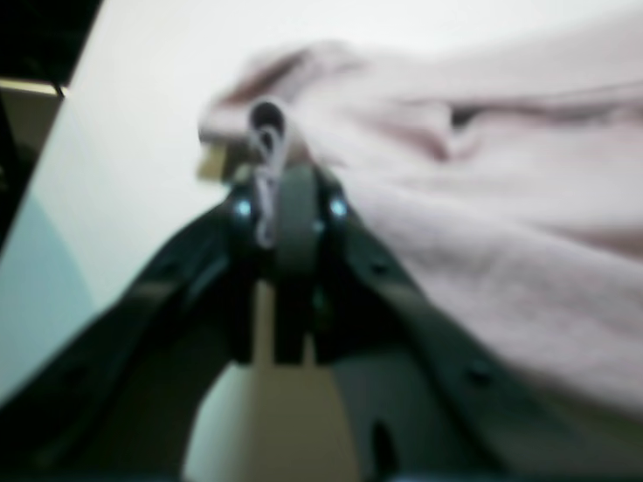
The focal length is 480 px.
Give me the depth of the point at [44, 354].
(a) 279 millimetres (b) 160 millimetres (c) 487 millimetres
(a)
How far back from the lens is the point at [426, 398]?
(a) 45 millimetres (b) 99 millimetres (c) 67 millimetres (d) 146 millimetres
(c)
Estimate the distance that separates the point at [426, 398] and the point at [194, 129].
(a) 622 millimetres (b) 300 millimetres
(b)
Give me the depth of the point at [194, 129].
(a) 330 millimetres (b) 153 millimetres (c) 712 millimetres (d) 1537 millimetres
(a)
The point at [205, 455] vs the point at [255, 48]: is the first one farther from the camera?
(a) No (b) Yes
(a)
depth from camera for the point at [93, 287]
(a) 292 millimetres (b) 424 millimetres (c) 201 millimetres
(a)
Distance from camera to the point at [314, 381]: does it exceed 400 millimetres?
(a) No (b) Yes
(a)
